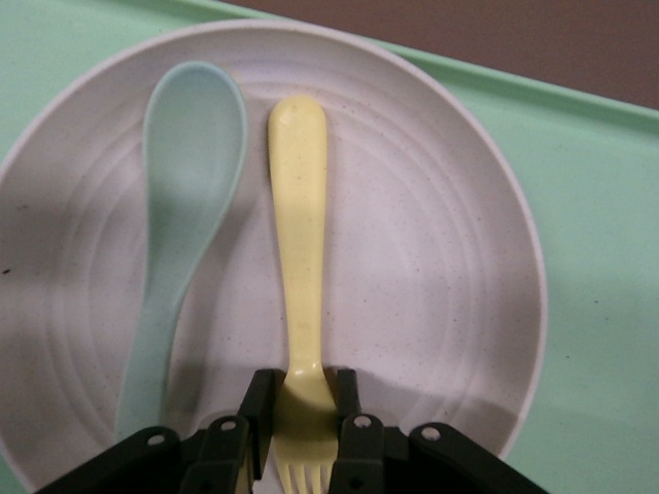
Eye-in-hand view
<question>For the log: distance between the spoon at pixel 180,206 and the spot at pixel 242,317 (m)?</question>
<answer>Roughly 0.048 metres.</answer>
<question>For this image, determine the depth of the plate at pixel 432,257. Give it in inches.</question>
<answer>It's about 6.2 inches away.</answer>
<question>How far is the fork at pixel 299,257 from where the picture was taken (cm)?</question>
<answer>Close to 14.6 centimetres.</answer>
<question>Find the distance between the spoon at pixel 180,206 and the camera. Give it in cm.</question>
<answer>Somewhere near 14.5 centimetres.</answer>
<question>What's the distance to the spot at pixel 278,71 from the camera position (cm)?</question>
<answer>It's about 14.6 centimetres away.</answer>
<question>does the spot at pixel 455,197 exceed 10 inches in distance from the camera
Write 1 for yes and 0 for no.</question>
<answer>0</answer>
